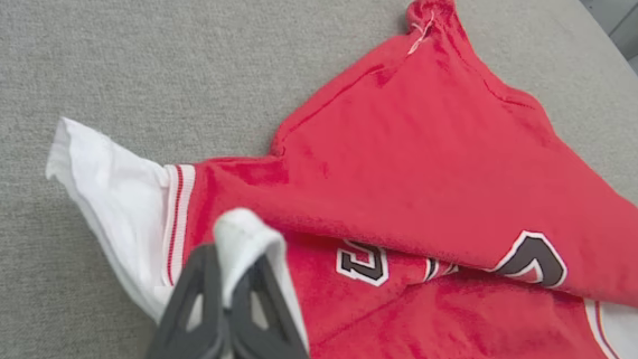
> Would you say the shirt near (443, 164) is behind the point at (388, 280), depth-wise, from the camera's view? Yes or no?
yes
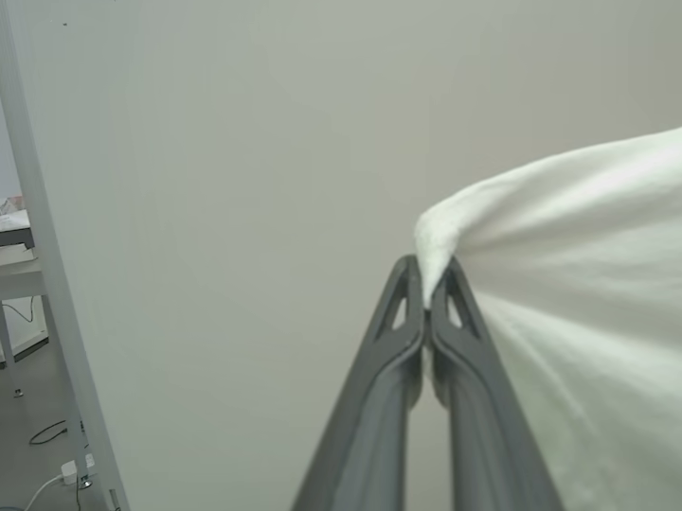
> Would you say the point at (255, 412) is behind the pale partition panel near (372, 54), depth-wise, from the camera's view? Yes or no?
yes
